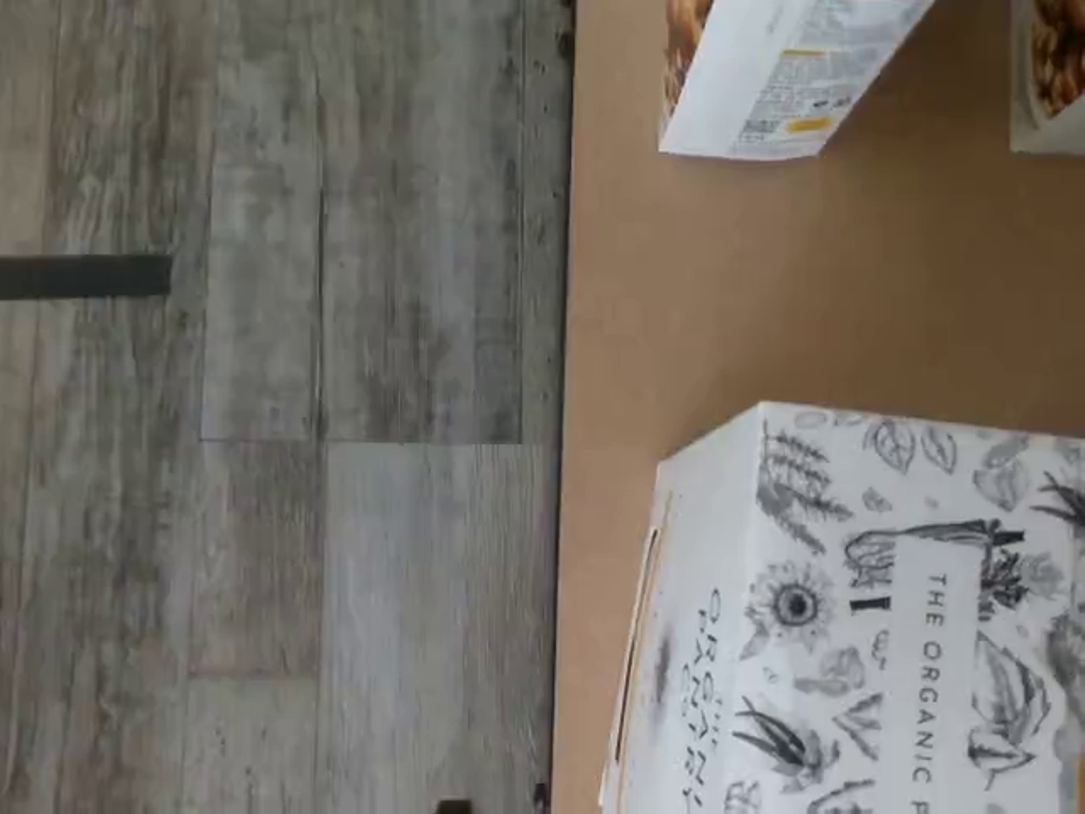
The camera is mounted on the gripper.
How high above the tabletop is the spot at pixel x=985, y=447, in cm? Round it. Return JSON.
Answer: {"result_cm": 18}
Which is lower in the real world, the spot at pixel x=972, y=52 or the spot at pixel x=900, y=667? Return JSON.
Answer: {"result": "spot at pixel x=972, y=52"}
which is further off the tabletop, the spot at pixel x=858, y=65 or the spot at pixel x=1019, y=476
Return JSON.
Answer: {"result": "spot at pixel x=1019, y=476"}
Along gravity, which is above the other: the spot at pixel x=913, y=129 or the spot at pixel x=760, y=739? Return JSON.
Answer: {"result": "spot at pixel x=760, y=739"}
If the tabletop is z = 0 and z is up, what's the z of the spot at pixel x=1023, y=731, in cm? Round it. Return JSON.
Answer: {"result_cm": 19}
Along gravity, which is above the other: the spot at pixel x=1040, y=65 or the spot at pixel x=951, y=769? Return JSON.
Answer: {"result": "spot at pixel x=951, y=769"}
